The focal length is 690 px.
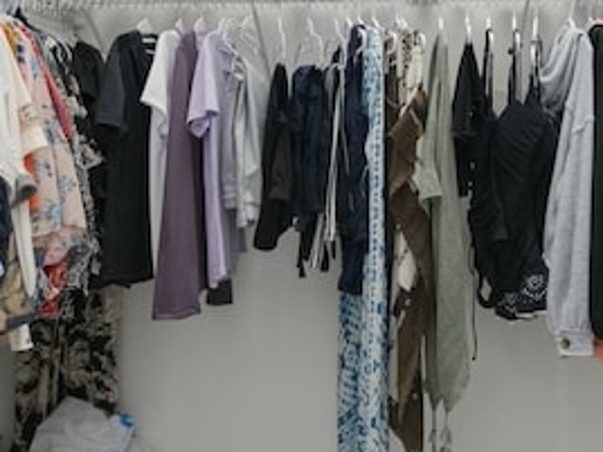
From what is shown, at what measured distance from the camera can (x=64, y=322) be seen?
248 centimetres

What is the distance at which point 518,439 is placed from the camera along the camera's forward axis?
7.74 feet

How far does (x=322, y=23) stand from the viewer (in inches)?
89.9

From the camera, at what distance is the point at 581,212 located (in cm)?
164

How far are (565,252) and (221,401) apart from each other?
1374 mm

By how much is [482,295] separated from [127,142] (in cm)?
114

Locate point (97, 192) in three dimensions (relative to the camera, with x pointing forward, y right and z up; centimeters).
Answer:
(210, -58, 11)

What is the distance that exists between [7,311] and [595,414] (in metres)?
1.81

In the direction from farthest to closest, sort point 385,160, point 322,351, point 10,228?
point 322,351 → point 385,160 → point 10,228

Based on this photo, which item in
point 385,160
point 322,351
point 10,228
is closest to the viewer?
point 10,228

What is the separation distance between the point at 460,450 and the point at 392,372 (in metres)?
0.55

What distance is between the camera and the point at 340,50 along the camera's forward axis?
6.48 feet

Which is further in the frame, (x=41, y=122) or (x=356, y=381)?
(x=356, y=381)

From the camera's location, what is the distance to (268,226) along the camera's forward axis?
1990 millimetres

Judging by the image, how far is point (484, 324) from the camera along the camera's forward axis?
2.33 metres

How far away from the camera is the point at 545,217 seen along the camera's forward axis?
1.76m

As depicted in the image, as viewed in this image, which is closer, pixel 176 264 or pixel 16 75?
pixel 16 75

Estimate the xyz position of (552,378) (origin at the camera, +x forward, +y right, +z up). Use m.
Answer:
(2.32, 0.85, -0.51)

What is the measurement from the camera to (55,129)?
176cm

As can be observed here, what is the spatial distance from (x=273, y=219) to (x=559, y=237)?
79 cm

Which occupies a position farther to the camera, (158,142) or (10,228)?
(158,142)

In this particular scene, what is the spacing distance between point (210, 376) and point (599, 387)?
1331 mm

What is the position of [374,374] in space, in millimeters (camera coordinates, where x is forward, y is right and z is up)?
(1875, 203, -385)
